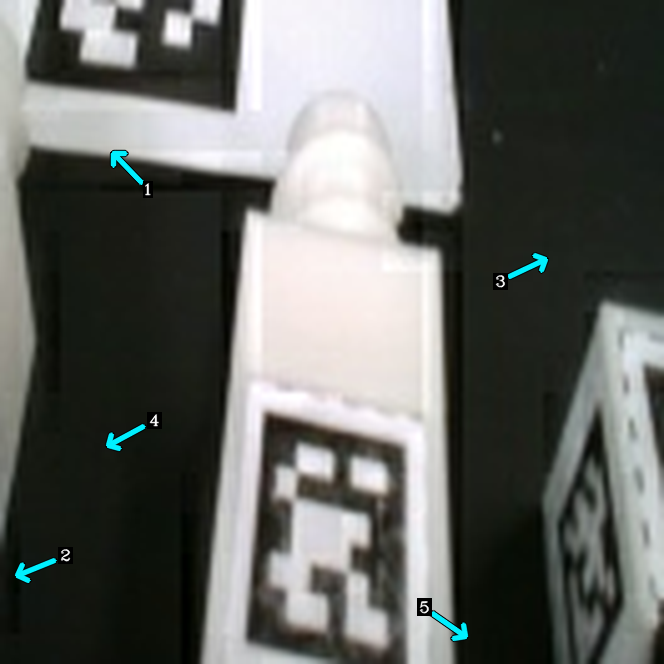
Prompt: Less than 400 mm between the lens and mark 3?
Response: yes

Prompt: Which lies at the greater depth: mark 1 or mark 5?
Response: mark 1

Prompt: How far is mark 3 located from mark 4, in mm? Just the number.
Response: 92

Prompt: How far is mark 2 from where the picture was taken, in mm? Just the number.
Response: 128

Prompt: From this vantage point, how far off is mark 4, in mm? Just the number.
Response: 140

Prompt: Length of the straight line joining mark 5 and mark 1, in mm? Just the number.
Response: 90

